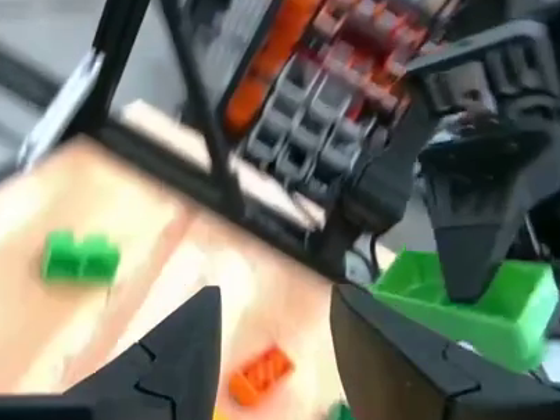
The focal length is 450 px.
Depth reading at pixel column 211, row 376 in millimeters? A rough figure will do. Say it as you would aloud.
eighty-three millimetres
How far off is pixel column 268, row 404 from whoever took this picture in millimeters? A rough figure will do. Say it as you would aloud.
three hundred ninety-five millimetres
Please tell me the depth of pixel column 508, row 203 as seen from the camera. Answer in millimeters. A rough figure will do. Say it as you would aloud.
one hundred ninety-nine millimetres
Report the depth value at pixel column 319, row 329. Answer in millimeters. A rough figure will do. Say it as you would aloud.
five hundred nineteen millimetres
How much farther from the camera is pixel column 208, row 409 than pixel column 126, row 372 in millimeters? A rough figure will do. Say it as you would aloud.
twenty-two millimetres
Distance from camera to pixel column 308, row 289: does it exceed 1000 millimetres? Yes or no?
no
